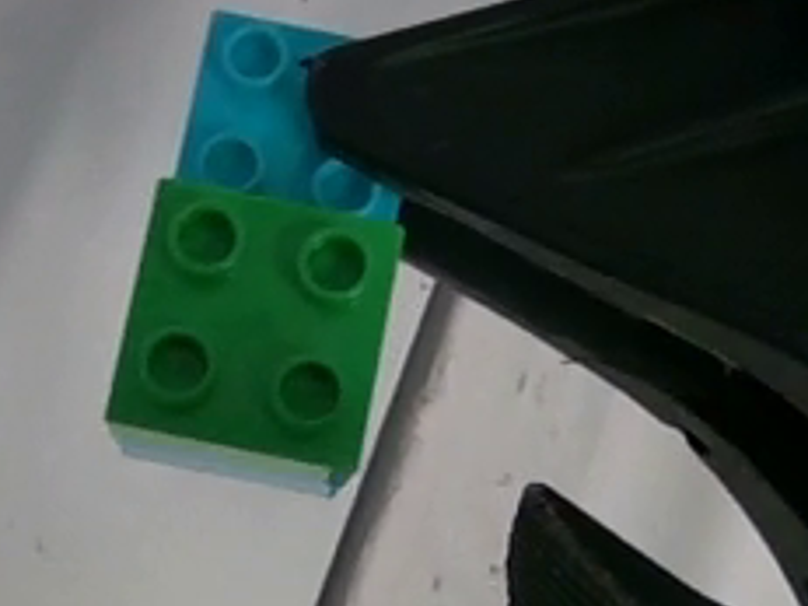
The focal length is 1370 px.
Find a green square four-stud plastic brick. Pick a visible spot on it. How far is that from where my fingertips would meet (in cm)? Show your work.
Where the fingertips would meet: at (192, 504), depth ≈ 14.9 cm
Green square four-stud plastic brick: at (264, 295), depth ≈ 16.8 cm
Ahead = object depth − fingertip depth = 16.8 − 14.9 = 1.9 cm
Right of the fingertips ≈ 0.8 cm
Down from the fingertips ≈ -2.3 cm
Distance = √(ahead² + right² + down²) = √(1.9² + 0.8² + (-2.3)²) = 3.1 cm
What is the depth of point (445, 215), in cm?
20.6
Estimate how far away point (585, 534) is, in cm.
12.5
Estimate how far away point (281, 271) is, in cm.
16.8
